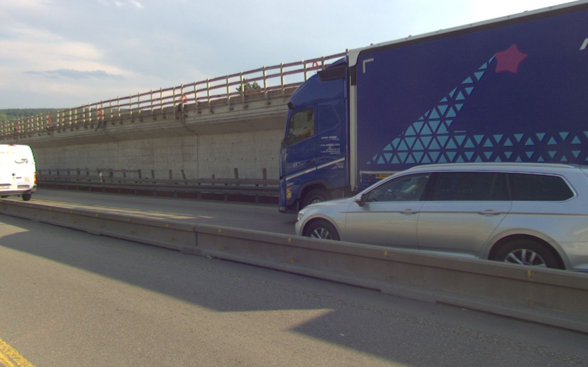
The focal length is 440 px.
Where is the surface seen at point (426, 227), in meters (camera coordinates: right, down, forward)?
(1.61, 0.52, 5.36)

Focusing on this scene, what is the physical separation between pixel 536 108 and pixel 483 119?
0.85 metres

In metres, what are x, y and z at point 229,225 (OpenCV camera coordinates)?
(-1.64, 1.03, 11.23)

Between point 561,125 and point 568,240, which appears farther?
point 561,125

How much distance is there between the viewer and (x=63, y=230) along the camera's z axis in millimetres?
11110

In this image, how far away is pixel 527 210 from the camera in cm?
465

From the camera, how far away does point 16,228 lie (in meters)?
11.6

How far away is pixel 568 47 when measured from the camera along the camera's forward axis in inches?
274

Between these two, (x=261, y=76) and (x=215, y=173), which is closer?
(x=261, y=76)

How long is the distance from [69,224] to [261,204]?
859 cm

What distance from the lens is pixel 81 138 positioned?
3473 cm

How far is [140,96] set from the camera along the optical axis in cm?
2792

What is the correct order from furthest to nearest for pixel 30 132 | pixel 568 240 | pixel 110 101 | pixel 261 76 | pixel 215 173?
pixel 30 132
pixel 110 101
pixel 215 173
pixel 261 76
pixel 568 240

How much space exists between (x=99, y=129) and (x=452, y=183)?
103 ft

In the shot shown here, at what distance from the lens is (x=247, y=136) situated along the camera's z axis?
23.2m

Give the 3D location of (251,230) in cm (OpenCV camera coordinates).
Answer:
(-98, 106, 1019)

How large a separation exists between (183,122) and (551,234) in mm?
22889

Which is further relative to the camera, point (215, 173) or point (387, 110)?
point (215, 173)

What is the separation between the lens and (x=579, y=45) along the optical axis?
22.6 ft

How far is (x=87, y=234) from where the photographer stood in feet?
33.3

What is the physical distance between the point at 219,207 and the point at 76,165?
2674 cm

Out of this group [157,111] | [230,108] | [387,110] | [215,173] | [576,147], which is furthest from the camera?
[157,111]

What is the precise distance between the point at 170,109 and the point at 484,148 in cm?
2139
